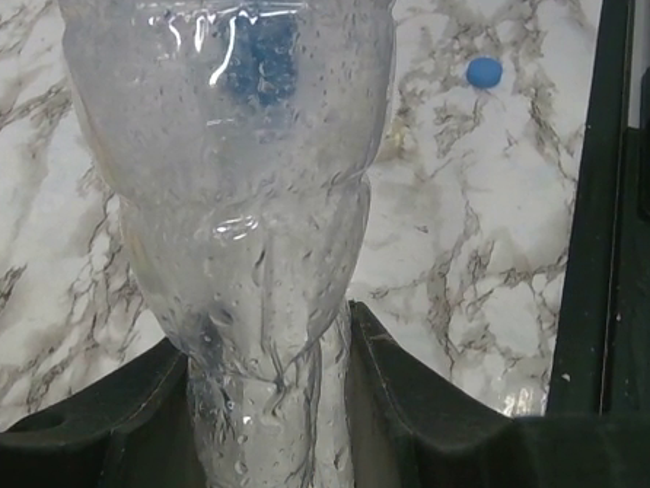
Prompt: In this photo, does point <41, 38> lie less than 120 cm from the point the shot was taken from?
Response: yes

Prompt: distance camera point <625, 98>
No need to be exact.
Response: 55 cm

Prompt: What's the distance from my viewpoint to point <162, 10>? No need to be exact.
Response: 7 cm

Prompt: Could you figure out which of point <50, 373> and point <500, 465> is farther away?
Response: point <50, 373>

